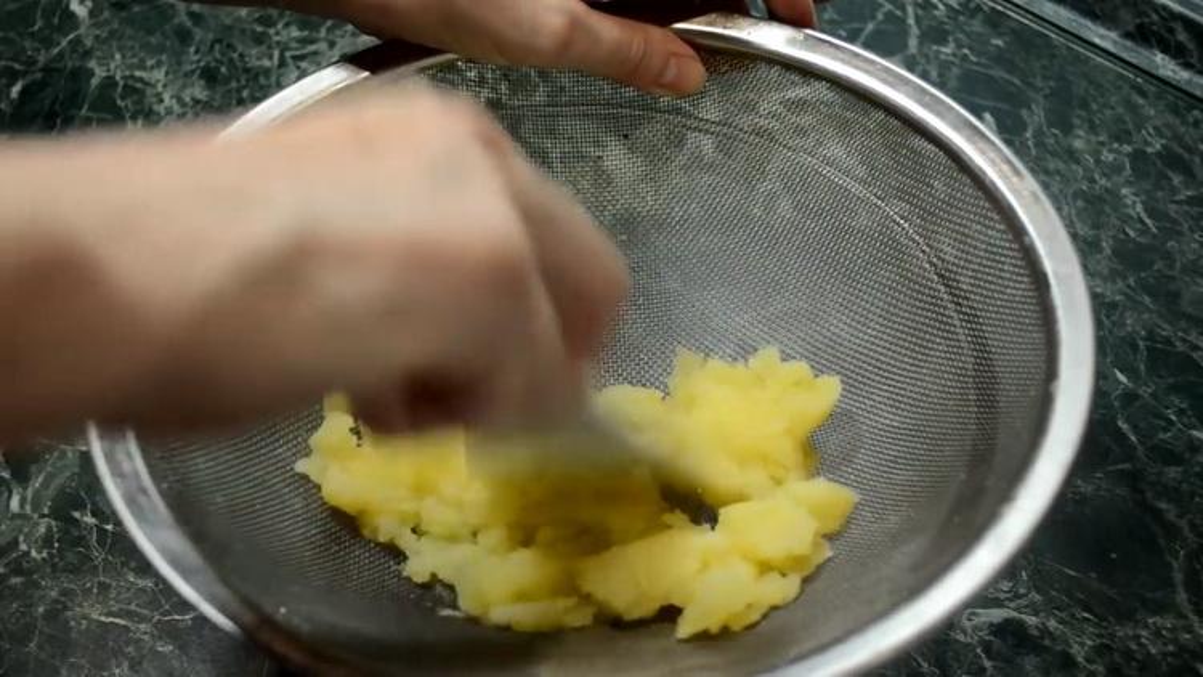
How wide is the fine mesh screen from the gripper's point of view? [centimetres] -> That'd be about 21.1 centimeters.
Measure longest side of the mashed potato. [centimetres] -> Best guess, 11.8 centimeters.
